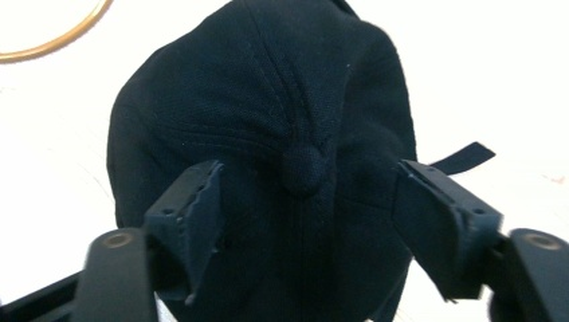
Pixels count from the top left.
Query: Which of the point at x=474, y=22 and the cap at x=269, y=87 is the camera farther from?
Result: The point at x=474, y=22 is the more distant one.
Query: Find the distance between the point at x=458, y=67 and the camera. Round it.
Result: It's about 0.22 metres away.
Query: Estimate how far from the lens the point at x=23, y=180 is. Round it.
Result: Looks like 0.18 metres.
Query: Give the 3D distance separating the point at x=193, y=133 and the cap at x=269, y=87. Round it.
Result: Estimated: 0.03 metres.
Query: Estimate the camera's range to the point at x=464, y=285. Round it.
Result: The depth is 0.07 metres.
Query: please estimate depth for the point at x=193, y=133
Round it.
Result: I'd estimate 0.11 metres.
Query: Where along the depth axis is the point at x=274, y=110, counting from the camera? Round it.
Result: The point at x=274, y=110 sits about 0.11 metres away.
